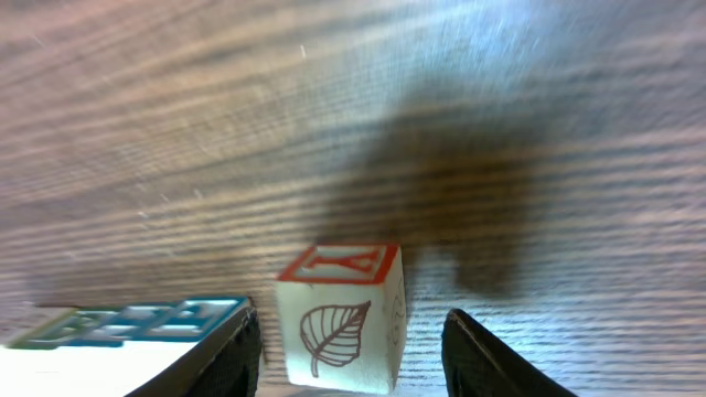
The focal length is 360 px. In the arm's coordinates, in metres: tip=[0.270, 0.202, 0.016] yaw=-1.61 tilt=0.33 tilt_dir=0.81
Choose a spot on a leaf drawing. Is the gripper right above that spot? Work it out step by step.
Leaf drawing: at (332, 323)
Where the gripper would land: (349, 328)
Gap right in the picture ≈ -0.002 m
Gap up in the picture ≈ 0.006 m
Picture right, in the arm's axes = (cos(yaw), sin(yaw)) = (cos(-1.61), sin(-1.61)) = (-0.039, -0.999)
Picture up, in the arm's axes = (-sin(yaw), cos(yaw)) = (0.999, -0.039)
Move = gap right × picture right + gap up × picture up = -0.002 × (-0.039, -0.999) + 0.006 × (0.999, -0.039) = (0.006, 0.002) m
New position = tip + move = (0.270, 0.202) + (0.006, 0.002) = (0.276, 0.204) m
Length of the move = √(0.006² + 0.002²) = 0.006 m
Lined up (within 0.02 m)? 0.006 < 0.02, so yes
